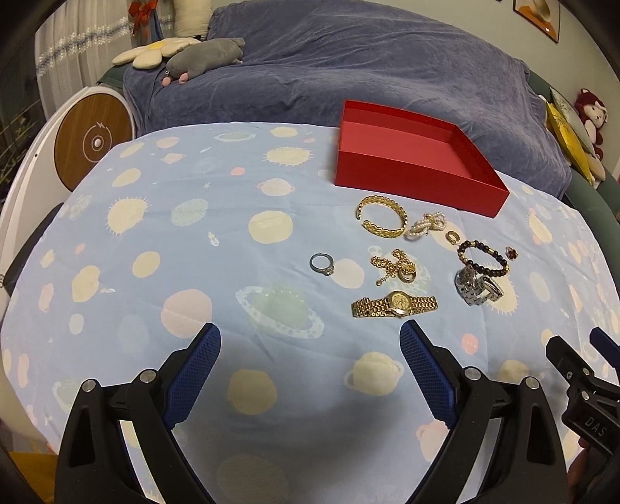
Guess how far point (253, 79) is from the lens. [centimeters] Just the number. 71.1
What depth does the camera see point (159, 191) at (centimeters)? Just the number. 26.8
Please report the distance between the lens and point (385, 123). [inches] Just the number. 16.0
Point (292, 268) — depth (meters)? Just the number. 0.208
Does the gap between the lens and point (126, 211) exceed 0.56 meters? no
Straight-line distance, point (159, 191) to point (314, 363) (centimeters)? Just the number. 28.7
